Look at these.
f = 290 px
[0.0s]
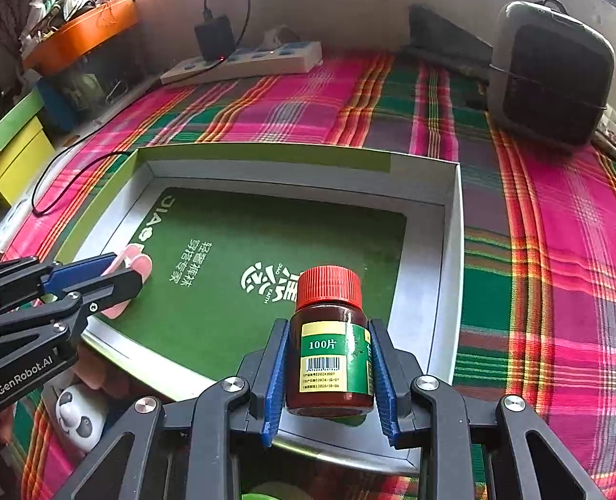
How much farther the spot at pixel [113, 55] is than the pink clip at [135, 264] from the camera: 0.229 m.
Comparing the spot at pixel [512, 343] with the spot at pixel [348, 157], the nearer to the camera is the spot at pixel [512, 343].
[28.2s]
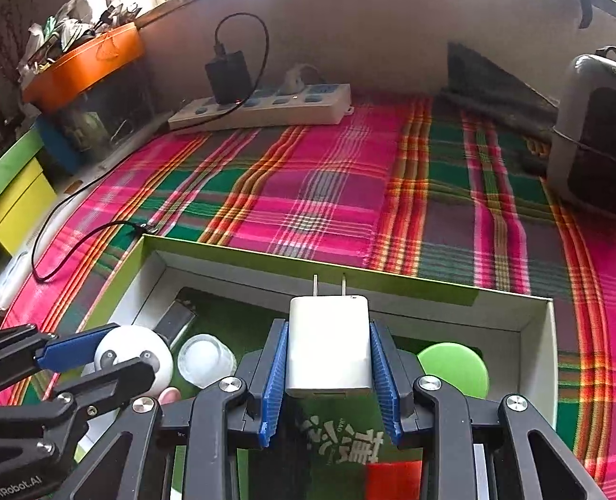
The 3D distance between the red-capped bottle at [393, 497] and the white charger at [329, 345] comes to 0.065 m.
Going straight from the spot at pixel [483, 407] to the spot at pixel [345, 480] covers 0.074 m.
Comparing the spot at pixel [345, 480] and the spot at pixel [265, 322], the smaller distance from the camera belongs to the spot at pixel [345, 480].
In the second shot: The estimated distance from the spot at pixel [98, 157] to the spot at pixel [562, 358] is 0.648 m.
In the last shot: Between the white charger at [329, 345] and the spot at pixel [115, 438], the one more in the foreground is the spot at pixel [115, 438].
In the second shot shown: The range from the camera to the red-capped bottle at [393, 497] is 0.072 m.
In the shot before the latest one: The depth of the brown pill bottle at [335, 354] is 0.094 m.
